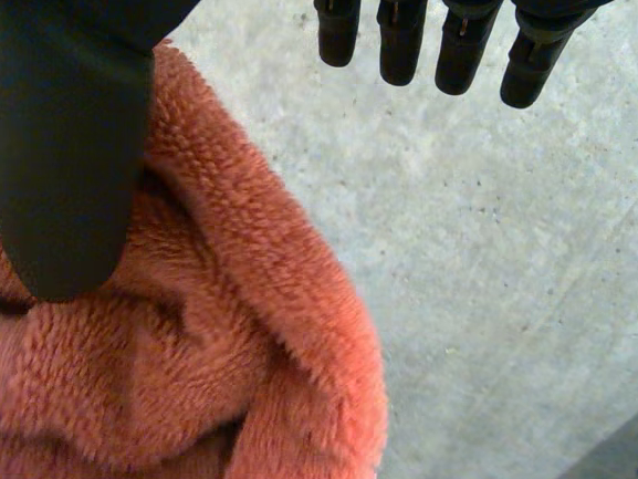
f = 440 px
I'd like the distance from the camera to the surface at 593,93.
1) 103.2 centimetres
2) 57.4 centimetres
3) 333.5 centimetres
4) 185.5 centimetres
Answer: 2
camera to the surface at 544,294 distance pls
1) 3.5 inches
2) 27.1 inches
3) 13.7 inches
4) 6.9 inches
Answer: 2
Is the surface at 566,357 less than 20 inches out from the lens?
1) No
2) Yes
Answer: 1
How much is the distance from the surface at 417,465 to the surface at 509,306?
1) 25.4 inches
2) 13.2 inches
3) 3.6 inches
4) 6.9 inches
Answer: 2
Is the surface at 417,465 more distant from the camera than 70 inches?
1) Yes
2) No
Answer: 2
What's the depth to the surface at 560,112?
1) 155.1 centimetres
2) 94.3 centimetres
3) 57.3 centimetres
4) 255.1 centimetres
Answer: 3
